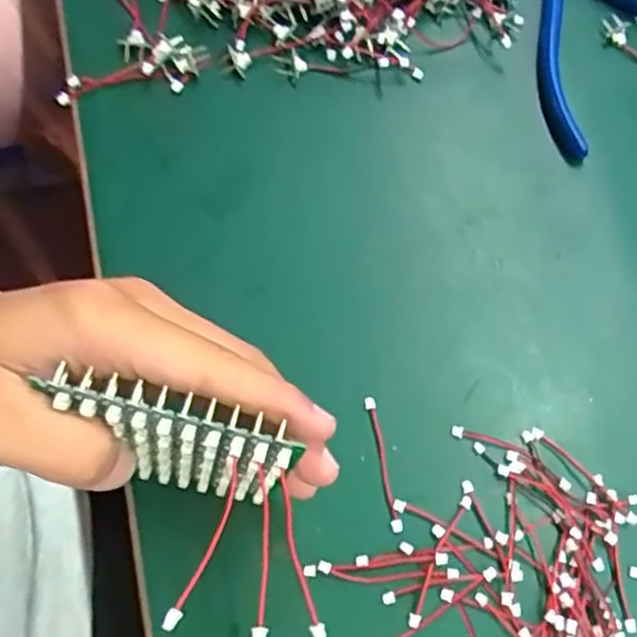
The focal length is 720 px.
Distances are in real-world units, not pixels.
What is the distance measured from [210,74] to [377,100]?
84 mm

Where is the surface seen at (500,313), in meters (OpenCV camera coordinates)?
(0.084, -0.002, 0.323)

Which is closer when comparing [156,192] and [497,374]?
[497,374]

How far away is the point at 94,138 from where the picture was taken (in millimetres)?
367

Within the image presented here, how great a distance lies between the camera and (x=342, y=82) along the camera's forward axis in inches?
14.70

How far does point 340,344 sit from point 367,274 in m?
0.037

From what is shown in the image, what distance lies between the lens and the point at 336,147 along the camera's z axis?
0.362m

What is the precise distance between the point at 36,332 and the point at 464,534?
17.9 centimetres

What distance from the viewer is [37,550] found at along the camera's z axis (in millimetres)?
432

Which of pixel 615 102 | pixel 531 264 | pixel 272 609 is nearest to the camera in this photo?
pixel 272 609

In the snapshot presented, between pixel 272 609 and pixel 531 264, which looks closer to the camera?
pixel 272 609

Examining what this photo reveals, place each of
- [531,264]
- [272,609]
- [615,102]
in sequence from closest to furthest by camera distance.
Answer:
[272,609] → [531,264] → [615,102]

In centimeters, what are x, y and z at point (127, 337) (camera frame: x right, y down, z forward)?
(-5.6, 0.6, 22.7)

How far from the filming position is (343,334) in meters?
0.330

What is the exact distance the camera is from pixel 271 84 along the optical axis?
0.373 m

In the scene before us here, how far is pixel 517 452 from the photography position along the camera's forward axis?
0.984 feet

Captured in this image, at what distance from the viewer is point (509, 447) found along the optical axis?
30.2cm

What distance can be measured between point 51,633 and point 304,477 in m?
0.264

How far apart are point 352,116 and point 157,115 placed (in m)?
0.094

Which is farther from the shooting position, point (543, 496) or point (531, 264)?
point (531, 264)

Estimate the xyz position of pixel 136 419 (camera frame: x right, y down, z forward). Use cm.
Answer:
(-5.4, 3.1, 22.5)

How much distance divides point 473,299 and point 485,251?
0.084ft

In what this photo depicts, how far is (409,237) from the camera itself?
1.123 ft
